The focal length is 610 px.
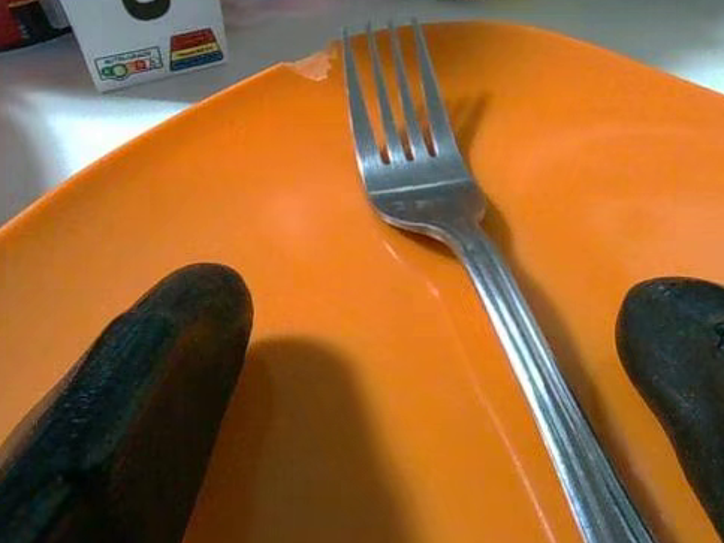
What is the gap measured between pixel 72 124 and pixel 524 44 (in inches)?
5.33

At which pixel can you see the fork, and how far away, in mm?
(471, 250), 117 mm

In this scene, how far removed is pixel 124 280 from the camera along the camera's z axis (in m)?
0.119

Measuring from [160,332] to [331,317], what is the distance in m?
0.044

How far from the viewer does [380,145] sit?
0.464 feet

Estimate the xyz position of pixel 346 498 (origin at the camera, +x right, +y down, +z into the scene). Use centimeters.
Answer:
(-0.2, 3.4, 9.2)

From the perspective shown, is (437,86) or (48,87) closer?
(437,86)

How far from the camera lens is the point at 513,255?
0.122 m

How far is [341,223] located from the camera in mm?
129

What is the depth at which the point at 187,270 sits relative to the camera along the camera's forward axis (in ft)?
0.310

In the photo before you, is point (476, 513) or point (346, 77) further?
point (346, 77)

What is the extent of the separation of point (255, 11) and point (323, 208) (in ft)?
0.412

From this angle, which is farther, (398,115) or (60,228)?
(398,115)

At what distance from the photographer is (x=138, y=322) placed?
75mm

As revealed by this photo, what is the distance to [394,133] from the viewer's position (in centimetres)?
14.0

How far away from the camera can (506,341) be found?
4.08 inches

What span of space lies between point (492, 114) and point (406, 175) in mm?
35

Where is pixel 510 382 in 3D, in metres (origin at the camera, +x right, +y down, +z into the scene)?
(0.025, 0.019, 0.102)
